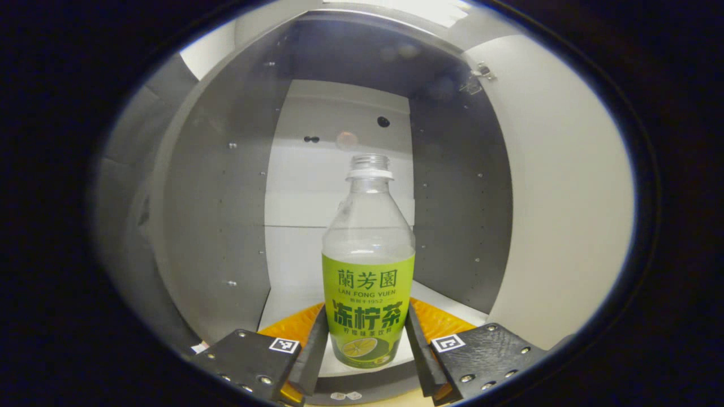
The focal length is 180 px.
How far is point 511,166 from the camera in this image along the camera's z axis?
0.644 ft

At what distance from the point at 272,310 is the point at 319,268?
0.515 feet

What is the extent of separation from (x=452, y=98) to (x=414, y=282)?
0.53 metres

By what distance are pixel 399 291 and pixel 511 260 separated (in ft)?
0.71

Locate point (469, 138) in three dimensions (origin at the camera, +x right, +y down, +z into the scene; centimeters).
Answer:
(20.9, -14.8, 27.9)

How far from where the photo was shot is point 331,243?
106 millimetres

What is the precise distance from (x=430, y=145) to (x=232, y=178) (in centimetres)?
41.6

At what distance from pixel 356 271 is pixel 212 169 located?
157 mm

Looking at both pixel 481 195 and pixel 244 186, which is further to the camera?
pixel 481 195

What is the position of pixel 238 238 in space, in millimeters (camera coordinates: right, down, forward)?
(-160, 49, 193)

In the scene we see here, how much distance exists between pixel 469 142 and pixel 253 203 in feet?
1.35

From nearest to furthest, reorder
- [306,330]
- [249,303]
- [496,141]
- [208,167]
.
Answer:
[306,330]
[208,167]
[249,303]
[496,141]

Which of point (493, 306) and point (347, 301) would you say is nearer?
point (347, 301)

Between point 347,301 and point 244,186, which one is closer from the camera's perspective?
point 347,301

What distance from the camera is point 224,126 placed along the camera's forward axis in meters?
0.12

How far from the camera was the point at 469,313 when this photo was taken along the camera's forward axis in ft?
0.75

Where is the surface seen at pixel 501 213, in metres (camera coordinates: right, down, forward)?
(0.218, 0.013, 0.219)

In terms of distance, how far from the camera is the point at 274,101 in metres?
0.29

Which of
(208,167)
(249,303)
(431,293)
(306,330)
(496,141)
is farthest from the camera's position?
(431,293)

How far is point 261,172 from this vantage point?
0.31m

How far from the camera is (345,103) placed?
0.43m

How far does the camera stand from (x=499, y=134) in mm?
210

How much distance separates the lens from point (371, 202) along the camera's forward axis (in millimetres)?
112
